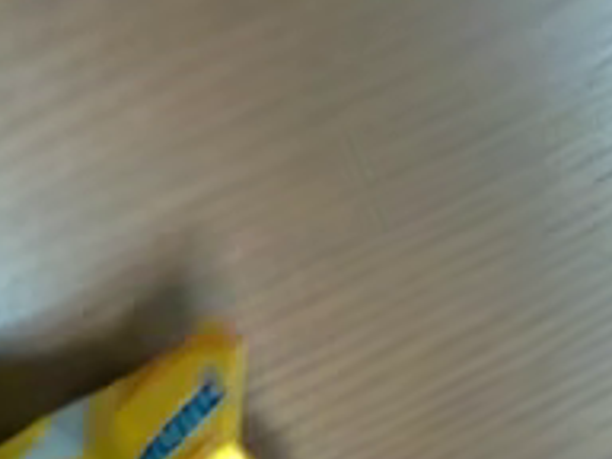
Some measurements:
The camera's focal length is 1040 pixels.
Relative to the camera, the spot at pixel column 441, row 345 sits at a depth of 230 millimeters.
Of the spot at pixel column 451, row 310 and the spot at pixel column 14, row 288, the camera is farther from the spot at pixel column 451, row 310.
The depth at the spot at pixel column 154, row 317 is 191 millimeters.
The spot at pixel column 329, row 103 lies at roughly 189 millimeters from the camera.
